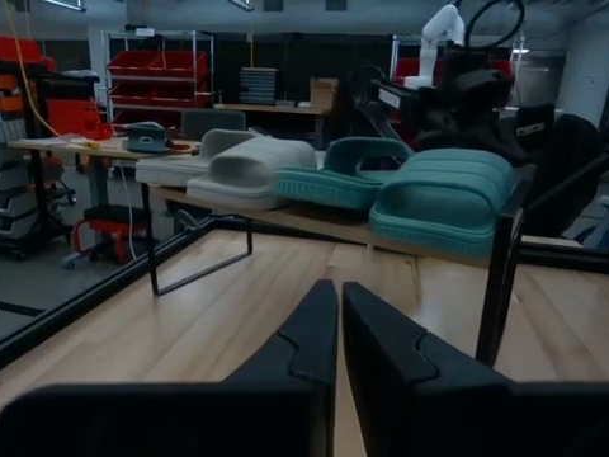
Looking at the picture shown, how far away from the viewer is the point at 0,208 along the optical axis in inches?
101.82

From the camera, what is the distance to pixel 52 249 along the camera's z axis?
2.849 m

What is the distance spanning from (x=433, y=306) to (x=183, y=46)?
16.391 feet

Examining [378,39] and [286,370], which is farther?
[378,39]

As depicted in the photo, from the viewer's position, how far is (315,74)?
4.384m

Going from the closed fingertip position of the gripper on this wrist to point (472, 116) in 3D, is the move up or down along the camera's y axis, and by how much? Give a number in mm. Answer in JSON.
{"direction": "up", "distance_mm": 169}

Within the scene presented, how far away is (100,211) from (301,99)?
2.515 meters

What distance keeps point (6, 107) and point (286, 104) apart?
258.4cm

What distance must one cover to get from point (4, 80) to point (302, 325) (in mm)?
3053

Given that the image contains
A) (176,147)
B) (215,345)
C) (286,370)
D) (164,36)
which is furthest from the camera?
(164,36)

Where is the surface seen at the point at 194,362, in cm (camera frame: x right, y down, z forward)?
(-10.8, 13.2, 40.3)

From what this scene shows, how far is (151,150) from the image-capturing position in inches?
86.55

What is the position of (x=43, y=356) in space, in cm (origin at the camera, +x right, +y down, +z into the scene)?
(-25.8, 12.6, 40.0)

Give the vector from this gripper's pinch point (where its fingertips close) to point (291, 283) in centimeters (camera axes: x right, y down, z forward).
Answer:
(-2.9, 5.9, 47.8)

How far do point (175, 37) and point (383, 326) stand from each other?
532.6 cm

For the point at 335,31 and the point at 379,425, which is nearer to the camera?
the point at 379,425

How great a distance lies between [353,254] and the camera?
715 mm

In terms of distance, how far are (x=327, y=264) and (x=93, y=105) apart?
258.5 centimetres

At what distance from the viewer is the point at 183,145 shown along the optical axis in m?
2.544

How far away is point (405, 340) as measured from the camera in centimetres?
7.1

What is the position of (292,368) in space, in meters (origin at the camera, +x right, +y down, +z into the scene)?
(-0.002, 0.021, 0.062)

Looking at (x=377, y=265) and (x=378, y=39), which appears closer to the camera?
(x=377, y=265)

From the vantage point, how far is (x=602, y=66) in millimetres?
3702

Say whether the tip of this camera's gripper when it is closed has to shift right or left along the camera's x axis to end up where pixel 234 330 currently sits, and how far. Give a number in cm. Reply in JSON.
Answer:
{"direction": "left", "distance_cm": 8.9}

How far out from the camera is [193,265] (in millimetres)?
630

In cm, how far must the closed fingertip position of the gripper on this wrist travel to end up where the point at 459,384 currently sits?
5.4

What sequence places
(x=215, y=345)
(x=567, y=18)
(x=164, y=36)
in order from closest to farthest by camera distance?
(x=215, y=345), (x=567, y=18), (x=164, y=36)
